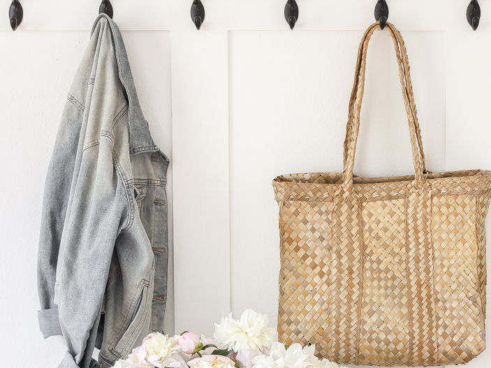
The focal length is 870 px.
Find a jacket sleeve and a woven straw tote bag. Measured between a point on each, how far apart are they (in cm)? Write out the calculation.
Jacket sleeve: at (89, 258), depth ≈ 158.5 cm
Woven straw tote bag: at (384, 253), depth ≈ 166.8 cm
Offset in the image plane ≈ 54.7 cm
Depth offset = 166.8 - 158.5 = 8.3 cm
Straight-line distance = sqrt(offset in the image plane^2 + depth offset^2) = sqrt(54.7^2 + 8.3^2) = 55.3 cm
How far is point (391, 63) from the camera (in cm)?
174.2
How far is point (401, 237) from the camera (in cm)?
166.4
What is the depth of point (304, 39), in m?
1.742
